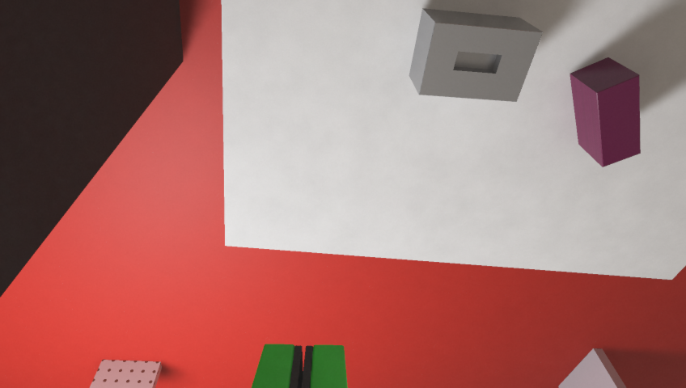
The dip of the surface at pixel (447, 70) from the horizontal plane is 0 deg.
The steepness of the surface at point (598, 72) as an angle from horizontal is 90 deg.
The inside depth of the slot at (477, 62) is 1.1 centimeters.
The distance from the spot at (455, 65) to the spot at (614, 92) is 17.4 centimeters.
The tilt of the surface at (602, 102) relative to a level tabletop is 1 deg.
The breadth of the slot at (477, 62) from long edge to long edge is 1.9 centimeters.
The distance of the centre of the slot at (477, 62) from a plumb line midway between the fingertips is 16.6 centimeters.
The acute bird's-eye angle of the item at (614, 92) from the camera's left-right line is 65 deg.
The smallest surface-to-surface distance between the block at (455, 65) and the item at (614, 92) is 8.2 centimeters.
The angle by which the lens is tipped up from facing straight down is 37 deg.
